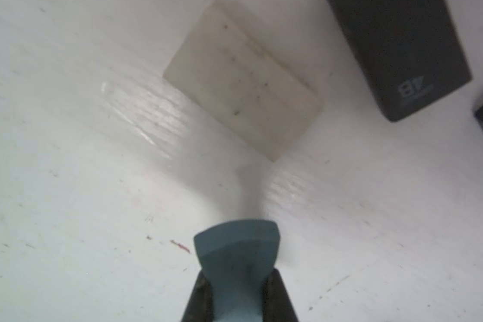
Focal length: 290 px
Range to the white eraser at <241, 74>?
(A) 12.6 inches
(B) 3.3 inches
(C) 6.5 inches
(B) 3.3 inches
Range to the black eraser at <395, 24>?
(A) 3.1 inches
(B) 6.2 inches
(A) 3.1 inches
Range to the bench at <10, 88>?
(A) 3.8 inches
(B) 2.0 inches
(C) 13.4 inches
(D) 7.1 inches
(A) 3.8 inches
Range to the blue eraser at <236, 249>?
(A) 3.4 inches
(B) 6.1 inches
(A) 3.4 inches
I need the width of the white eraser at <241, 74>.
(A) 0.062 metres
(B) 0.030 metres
(B) 0.030 metres
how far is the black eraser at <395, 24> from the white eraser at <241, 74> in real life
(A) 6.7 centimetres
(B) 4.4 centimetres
(B) 4.4 centimetres
